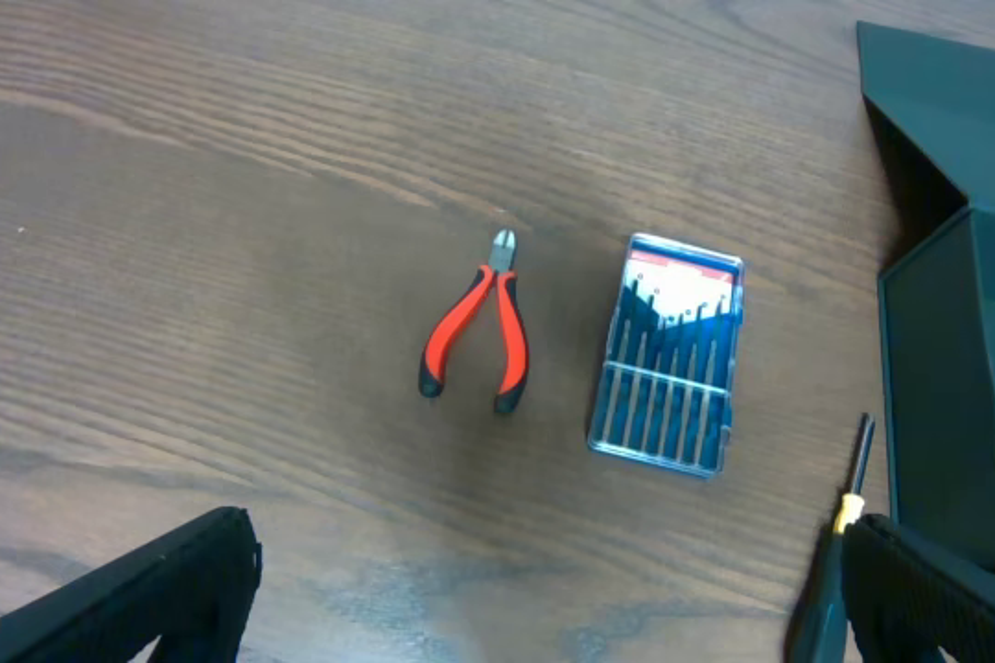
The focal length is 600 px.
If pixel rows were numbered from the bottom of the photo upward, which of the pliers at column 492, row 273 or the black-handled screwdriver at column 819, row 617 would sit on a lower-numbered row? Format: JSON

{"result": "the black-handled screwdriver"}

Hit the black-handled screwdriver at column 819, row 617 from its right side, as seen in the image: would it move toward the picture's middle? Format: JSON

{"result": "yes"}

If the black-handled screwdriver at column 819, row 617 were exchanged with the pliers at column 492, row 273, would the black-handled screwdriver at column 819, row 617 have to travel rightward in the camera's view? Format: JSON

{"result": "no"}

